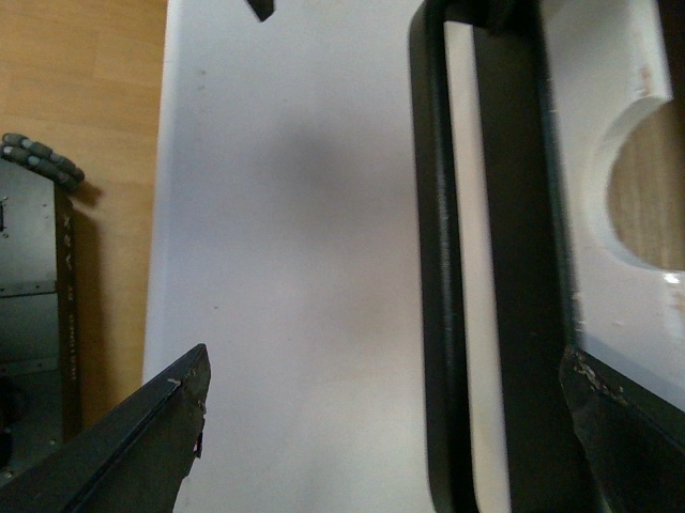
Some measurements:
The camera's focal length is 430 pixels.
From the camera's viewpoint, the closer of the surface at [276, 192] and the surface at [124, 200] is the surface at [276, 192].
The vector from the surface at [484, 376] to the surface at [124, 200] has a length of 978mm.
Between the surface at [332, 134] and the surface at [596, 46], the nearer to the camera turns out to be the surface at [596, 46].
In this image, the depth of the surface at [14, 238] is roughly 727mm.
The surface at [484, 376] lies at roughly 124mm from the camera.
